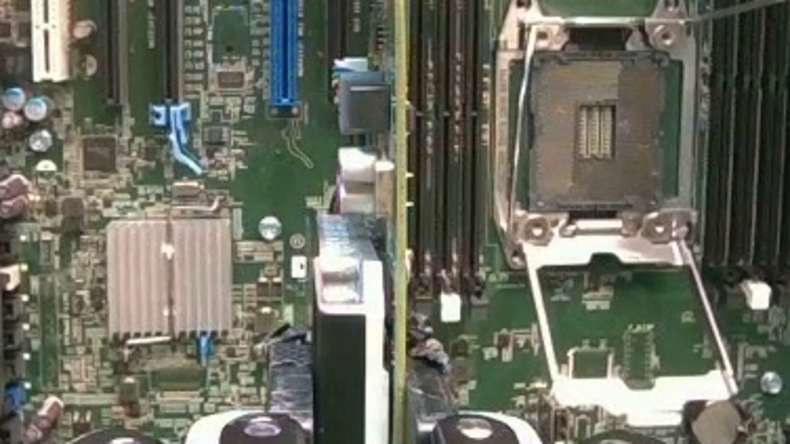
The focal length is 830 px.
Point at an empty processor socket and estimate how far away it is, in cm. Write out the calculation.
Position in the image: (597, 125)
Edges: (601, 53), (601, 209)
Apparent size = 209 − 53 = 156 px
True size ≈ 5.8 cm
Depth = focal length × true size ÷ apparent size = 830 × 5.8 ÷ 156 = 30.9 cm
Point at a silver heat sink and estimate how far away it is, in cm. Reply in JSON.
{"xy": [167, 272], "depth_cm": 29.9}
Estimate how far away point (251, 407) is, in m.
0.310
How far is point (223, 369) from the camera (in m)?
0.308
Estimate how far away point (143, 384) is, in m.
0.306
